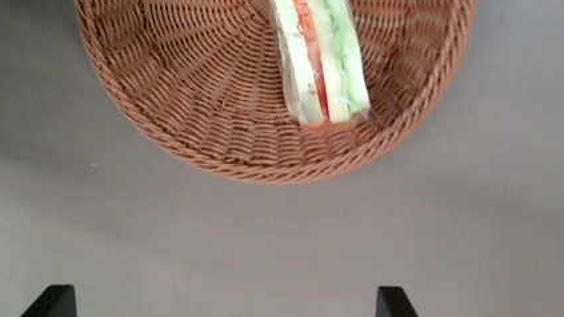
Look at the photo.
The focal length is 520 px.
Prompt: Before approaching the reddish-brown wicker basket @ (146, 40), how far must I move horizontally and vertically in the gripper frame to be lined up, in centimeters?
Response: It's 9.2 centimeters left and 8.0 centimeters up in the gripper's frame.

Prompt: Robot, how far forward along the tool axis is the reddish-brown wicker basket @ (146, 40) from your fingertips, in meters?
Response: 0.299 meters ahead.

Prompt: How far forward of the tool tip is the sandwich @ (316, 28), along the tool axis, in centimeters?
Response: That'd be 20.1 centimeters.

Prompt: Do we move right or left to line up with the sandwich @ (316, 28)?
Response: From what I can see, right.

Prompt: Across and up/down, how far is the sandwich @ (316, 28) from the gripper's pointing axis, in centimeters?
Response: In the gripper's frame, pointing the fingers straight at the sandwich @ (316, 28) calls for a shift of 4.5 centimeters right and 8.7 centimeters up.

